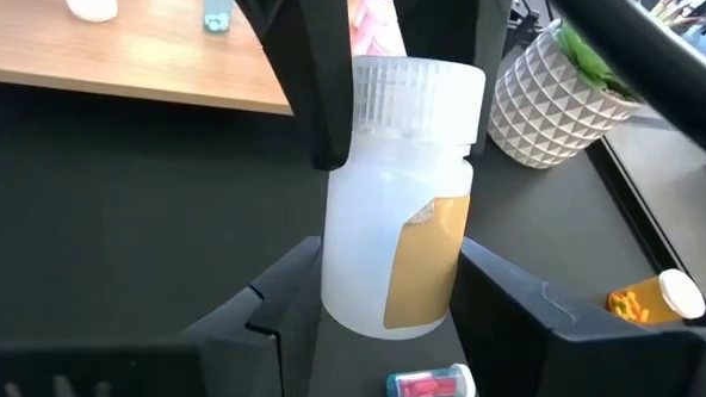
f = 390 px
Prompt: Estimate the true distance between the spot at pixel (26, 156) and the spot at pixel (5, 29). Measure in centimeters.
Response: 9.1 cm

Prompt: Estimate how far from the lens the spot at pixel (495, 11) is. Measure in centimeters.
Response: 9.5 cm

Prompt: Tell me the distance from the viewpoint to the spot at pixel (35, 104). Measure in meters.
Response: 0.305 m

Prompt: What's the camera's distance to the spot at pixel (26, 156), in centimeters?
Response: 28.3 cm

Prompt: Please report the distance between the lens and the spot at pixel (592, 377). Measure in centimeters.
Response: 5.0 cm

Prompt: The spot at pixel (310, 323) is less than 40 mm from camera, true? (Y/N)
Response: N

